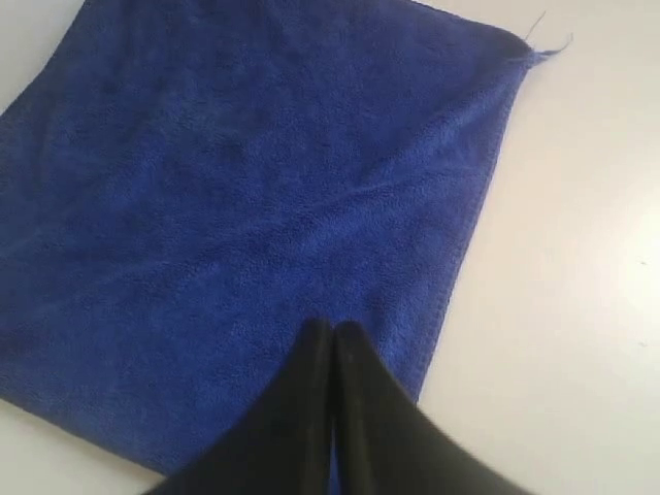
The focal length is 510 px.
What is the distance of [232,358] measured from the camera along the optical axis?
0.263 metres

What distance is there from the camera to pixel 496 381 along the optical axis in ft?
0.872

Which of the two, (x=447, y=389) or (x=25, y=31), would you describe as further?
(x=25, y=31)

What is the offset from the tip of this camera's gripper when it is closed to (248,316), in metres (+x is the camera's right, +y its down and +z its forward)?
(-0.045, 0.015, 0.152)

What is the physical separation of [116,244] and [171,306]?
49 millimetres

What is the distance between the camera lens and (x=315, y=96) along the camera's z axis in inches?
13.13

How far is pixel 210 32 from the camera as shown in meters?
0.353

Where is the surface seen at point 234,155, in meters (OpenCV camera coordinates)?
(-0.058, -0.043, 0.313)

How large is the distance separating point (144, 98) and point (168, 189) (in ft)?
0.236

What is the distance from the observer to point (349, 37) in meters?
0.361

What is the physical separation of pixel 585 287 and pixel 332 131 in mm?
174

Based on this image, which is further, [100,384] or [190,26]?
[190,26]

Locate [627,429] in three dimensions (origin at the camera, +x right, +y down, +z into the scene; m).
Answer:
(0.149, 0.102, 0.256)

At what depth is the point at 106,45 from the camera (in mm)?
349

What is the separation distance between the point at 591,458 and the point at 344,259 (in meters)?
0.156

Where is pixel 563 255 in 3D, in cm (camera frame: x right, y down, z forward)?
(13.8, 1.8, 30.0)

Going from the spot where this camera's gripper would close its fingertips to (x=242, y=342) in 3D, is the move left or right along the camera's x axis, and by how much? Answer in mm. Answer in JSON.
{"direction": "left", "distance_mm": 46}

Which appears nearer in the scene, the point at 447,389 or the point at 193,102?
the point at 447,389

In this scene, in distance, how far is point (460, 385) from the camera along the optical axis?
0.868 ft

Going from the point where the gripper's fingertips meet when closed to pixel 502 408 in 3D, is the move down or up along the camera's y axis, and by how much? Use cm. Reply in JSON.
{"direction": "down", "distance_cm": 5.9}

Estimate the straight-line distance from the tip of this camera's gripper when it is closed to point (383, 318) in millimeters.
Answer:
155

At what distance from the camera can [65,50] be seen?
1.141 ft

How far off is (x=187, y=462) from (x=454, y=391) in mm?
135

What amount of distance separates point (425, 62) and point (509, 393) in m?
0.219

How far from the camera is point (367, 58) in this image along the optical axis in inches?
13.87
